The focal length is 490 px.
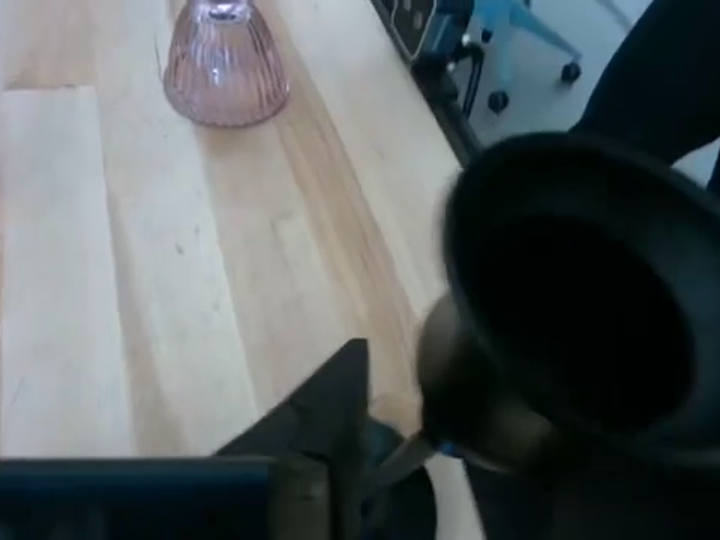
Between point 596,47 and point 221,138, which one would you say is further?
point 596,47

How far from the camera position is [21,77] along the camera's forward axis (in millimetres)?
265

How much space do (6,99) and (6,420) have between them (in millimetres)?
173

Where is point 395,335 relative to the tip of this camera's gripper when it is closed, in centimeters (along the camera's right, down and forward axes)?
(0.5, 1.0, 11.4)

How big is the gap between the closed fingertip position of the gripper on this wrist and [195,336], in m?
0.128

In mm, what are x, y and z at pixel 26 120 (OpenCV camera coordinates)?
(-172, -77, 251)

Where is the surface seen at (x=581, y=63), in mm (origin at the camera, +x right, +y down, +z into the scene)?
(733, -682, 1595)

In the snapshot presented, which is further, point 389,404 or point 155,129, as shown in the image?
point 155,129

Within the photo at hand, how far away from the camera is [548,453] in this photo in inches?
2.39

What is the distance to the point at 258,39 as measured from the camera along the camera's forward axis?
0.252m

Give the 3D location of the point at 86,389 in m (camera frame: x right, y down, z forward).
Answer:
(-0.107, 0.047, 0.189)

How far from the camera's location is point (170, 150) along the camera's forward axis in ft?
0.842

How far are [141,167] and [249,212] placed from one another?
61 millimetres

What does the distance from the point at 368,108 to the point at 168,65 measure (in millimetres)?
116

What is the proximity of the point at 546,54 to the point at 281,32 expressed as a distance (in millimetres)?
1536

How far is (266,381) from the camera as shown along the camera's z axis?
0.203m

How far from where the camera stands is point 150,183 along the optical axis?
244 millimetres

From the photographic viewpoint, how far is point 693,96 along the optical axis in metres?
0.604

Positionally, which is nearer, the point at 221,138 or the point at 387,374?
the point at 387,374

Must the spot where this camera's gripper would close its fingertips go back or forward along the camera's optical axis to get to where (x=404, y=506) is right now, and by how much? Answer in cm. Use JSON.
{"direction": "forward", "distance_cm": 6.6}

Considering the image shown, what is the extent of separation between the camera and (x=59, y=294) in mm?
207

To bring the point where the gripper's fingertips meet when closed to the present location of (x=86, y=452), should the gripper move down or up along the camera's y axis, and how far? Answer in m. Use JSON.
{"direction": "down", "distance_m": 0.047}

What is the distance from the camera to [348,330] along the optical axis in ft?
0.723

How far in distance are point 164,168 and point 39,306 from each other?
89mm

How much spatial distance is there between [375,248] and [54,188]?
0.158m

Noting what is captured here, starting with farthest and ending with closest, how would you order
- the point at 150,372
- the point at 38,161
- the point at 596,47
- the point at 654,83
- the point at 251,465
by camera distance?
the point at 596,47 → the point at 654,83 → the point at 38,161 → the point at 150,372 → the point at 251,465

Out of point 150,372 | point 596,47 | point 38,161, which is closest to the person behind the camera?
point 150,372
